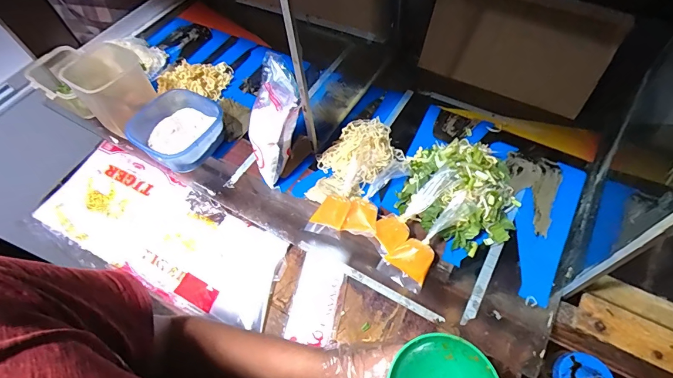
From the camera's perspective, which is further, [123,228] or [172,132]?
[123,228]

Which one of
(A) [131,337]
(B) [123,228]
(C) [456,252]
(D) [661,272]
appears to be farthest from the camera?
(B) [123,228]

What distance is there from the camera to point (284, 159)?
0.507 metres

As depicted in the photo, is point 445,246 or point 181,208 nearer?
point 445,246

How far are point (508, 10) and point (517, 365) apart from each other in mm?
514

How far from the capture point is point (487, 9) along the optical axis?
0.562 m

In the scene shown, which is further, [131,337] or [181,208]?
[181,208]

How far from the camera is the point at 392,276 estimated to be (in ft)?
1.476

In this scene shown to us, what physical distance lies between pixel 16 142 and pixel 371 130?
3.546 feet

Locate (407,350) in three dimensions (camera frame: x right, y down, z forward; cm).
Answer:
(7.7, 17.4, 39.5)

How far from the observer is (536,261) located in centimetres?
45.7

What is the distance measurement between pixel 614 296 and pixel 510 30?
15.78 inches

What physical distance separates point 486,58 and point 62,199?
2.698 ft

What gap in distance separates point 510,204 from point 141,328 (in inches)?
18.03

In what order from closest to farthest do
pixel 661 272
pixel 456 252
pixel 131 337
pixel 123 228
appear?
pixel 131 337 → pixel 456 252 → pixel 661 272 → pixel 123 228

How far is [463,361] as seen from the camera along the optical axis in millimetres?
410

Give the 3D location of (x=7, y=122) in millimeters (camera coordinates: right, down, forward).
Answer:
(-906, -183, 1012)

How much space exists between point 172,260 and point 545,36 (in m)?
0.695

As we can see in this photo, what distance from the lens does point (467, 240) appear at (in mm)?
468

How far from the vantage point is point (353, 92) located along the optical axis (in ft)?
2.096

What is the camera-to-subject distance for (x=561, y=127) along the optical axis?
57.8cm

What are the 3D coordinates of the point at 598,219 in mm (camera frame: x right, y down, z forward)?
(342, 40, 481)

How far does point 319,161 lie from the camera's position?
548 millimetres
